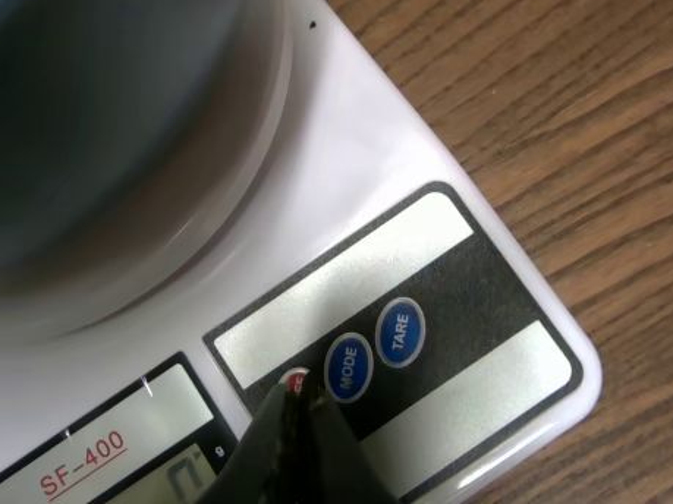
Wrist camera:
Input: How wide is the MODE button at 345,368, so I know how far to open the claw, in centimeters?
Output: About 1.1 centimeters, judging by the image.
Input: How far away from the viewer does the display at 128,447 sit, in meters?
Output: Close to 0.110 meters.
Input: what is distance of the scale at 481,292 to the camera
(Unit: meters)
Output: Around 0.108 meters.
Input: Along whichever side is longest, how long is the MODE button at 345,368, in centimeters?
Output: About 1.6 centimeters, I think.
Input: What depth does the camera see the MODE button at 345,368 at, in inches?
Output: Looks like 4.3 inches.
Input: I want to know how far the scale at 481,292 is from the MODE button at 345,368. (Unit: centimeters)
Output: approx 3.5 centimeters
